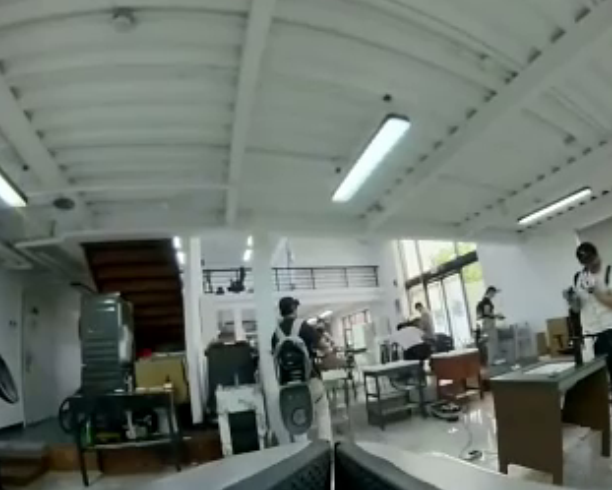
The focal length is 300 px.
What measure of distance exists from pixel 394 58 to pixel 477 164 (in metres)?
1.79

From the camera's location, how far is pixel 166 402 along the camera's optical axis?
2.41 metres

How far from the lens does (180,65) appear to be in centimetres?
168.4

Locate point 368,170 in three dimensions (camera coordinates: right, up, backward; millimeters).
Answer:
(514, 629, -2435)

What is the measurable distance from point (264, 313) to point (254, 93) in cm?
219.8

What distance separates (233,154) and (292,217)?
145.4 centimetres

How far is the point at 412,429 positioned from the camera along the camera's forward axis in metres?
2.69

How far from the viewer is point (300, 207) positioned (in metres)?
3.63

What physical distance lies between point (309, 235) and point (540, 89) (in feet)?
9.18

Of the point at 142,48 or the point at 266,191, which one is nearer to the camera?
the point at 142,48

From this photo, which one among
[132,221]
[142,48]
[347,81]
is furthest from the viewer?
[132,221]

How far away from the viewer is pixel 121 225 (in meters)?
3.03

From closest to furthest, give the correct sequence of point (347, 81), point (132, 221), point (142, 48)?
point (142, 48) → point (347, 81) → point (132, 221)

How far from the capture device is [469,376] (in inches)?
134.51

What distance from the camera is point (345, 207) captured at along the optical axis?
3763 millimetres

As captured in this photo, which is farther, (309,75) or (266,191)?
(266,191)

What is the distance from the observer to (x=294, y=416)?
7.024 feet

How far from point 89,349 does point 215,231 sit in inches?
76.48

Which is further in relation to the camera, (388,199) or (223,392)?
(388,199)

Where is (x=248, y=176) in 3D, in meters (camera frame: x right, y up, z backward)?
(-0.561, 0.684, -2.932)

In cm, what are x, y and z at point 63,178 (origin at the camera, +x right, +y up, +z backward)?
(-218.1, 66.9, -232.5)

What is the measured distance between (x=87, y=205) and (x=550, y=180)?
17.906ft

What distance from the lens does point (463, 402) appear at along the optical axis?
130.07 inches
